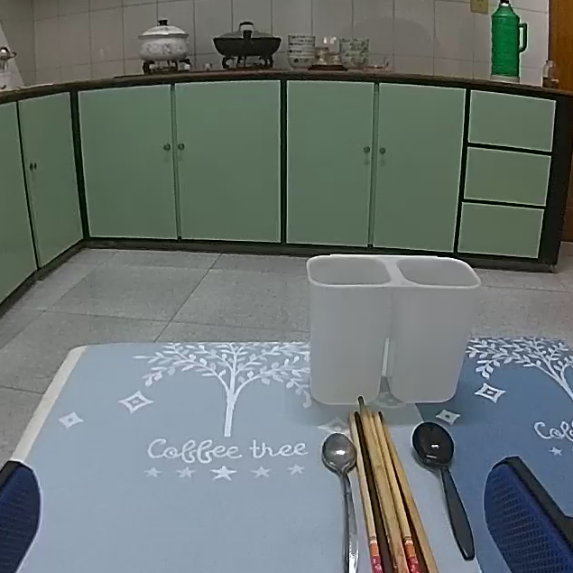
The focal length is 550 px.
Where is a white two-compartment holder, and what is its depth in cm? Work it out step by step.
Location: (399, 319)
Edges: (309, 329), (471, 329)
Apparent span = 471 - 309 = 162 px
True span ≈ 14.7 cm
Distance from the camera = focal length · true span / apparent span = 550 · 14.7 / 162 = 49.9 cm
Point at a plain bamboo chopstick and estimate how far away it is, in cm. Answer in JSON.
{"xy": [420, 531], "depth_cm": 35.3}
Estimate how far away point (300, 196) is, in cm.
227.7
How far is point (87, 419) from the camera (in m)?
0.49
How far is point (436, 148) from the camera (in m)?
2.08
